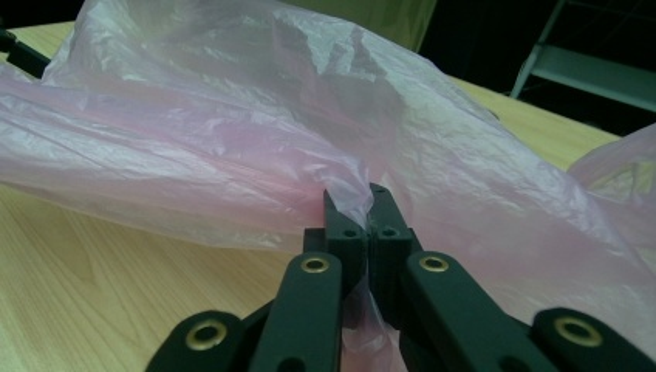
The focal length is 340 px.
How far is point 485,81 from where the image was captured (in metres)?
1.899

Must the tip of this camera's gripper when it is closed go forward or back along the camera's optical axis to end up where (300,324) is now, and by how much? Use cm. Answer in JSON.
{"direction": "back", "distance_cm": 5.8}

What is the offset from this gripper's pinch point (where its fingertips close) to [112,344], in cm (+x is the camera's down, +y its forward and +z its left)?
(7.3, 5.5, 11.6)

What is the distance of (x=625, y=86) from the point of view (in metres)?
1.514

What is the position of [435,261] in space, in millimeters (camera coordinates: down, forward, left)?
(16, 71, -23)

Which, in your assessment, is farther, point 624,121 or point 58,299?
point 624,121

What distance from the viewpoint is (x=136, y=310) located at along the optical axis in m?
0.182

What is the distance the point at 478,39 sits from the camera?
1.559 meters

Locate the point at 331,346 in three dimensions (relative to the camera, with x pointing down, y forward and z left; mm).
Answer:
(24, 50, -1)

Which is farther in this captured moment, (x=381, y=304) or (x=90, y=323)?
(x=90, y=323)

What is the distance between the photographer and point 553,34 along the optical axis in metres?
1.613

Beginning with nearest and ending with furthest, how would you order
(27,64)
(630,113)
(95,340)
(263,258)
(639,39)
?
(95,340)
(263,258)
(27,64)
(639,39)
(630,113)

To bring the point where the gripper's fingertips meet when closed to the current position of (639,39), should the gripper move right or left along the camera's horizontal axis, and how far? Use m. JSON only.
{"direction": "right", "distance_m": 1.356}

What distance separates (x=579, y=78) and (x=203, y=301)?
1.987 metres

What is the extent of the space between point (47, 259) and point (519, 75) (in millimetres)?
1992

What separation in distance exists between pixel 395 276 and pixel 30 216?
0.257 m

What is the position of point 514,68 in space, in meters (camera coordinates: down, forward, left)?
(-0.627, 1.794, -1.004)

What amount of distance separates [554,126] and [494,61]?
5.425ft

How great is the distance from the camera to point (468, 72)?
1.677m

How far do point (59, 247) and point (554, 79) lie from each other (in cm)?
201.2

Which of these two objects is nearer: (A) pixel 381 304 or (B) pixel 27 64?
(A) pixel 381 304

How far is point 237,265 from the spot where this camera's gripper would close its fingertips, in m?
0.125

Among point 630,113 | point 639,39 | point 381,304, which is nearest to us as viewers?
point 381,304

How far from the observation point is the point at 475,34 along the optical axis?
1533mm

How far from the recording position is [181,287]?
19.5cm

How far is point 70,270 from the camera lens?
0.640 ft
